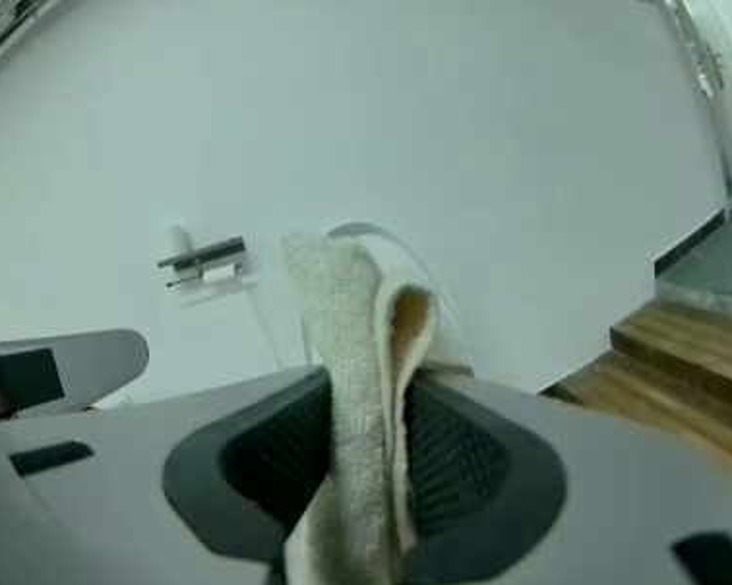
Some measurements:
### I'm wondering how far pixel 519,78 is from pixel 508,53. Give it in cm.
About 11.6 cm.

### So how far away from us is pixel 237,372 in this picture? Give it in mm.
About 1057 mm.

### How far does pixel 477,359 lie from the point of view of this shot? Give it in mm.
About 1114 mm.

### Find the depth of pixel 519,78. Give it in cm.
About 86.2 cm.

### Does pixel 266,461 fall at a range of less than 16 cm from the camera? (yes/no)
Yes.

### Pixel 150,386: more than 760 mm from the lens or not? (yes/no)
Yes.

